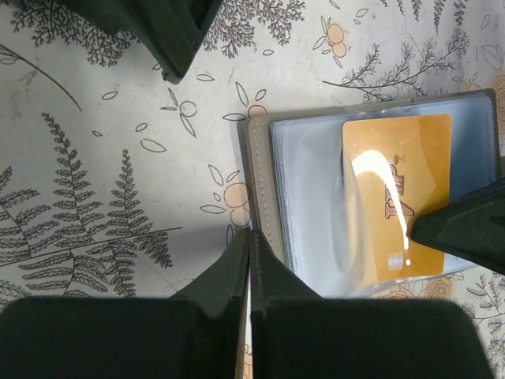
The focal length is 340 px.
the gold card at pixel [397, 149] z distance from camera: 0.167 metres.
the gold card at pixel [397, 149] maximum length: 0.084 metres.
